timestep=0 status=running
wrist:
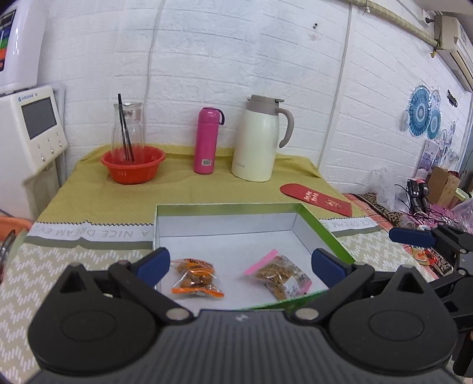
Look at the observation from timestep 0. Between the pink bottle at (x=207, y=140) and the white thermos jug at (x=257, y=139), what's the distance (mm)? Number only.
148
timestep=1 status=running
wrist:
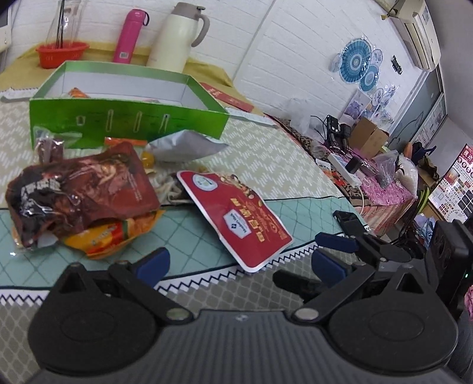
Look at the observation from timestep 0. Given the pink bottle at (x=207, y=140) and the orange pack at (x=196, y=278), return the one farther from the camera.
pink bottle
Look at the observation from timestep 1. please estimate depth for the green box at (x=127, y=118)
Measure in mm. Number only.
231
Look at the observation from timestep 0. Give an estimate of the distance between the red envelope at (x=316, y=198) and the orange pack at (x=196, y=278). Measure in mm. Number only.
477
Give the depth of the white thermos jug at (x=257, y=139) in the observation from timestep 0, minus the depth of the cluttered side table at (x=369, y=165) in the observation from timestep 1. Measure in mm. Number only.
-540
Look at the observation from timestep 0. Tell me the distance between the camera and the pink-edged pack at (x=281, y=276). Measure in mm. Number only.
299
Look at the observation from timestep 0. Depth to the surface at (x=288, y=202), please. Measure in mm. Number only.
604
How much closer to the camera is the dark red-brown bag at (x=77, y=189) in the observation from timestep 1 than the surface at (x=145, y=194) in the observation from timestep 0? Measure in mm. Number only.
354
